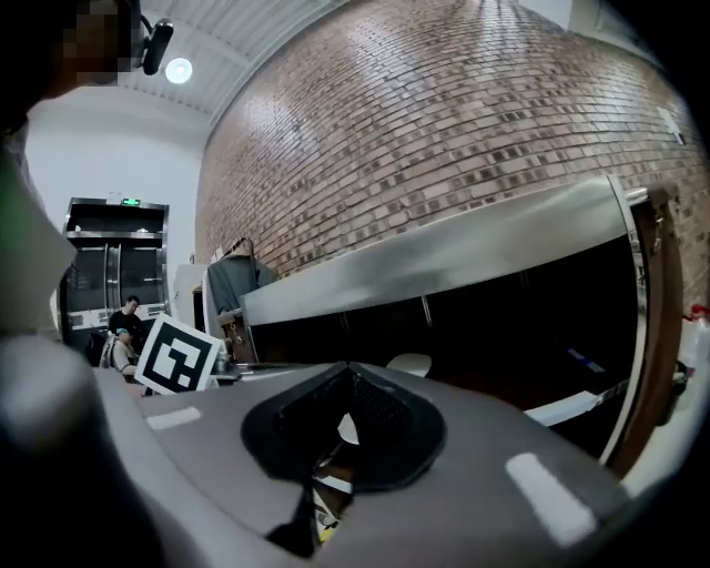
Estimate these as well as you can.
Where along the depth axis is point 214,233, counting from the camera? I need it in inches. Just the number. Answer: 69.3
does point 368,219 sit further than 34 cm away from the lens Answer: Yes
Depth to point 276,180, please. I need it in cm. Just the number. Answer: 108.2
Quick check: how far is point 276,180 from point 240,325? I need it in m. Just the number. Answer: 1.118
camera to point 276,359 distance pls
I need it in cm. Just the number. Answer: 41.7
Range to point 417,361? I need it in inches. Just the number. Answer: 16.4
